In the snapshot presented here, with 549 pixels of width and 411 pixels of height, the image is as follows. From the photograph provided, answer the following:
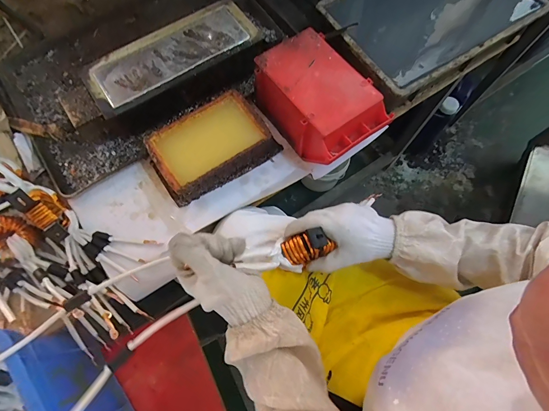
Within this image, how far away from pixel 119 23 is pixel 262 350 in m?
0.78

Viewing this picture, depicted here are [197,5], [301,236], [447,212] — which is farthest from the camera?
[447,212]

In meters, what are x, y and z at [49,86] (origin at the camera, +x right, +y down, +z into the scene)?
(-0.494, -0.263, 0.667)

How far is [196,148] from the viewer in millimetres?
578

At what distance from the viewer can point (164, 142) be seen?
1.834ft

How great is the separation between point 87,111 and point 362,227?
53.0cm

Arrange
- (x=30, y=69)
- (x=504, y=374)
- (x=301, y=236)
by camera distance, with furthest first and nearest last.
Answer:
(x=30, y=69) > (x=301, y=236) > (x=504, y=374)

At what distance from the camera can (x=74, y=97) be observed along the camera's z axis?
569 millimetres

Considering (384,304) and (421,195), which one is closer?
(384,304)

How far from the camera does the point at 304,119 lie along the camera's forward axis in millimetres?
507

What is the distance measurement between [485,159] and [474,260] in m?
1.41

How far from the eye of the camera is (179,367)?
21.89 inches

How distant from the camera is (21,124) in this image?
59.8 cm

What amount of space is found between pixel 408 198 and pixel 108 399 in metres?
1.33

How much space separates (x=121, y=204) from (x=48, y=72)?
380mm

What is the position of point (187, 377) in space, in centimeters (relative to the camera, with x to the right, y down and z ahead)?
(-15.9, 31.4, 55.3)

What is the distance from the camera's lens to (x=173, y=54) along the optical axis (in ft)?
1.94

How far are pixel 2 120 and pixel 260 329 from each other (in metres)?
0.67

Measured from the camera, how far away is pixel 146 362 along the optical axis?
1.787ft

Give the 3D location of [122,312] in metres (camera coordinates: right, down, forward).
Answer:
(-0.267, 0.188, 0.532)

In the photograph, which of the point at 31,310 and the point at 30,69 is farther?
the point at 30,69

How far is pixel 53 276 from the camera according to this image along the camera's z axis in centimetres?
52.1

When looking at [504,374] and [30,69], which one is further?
[30,69]
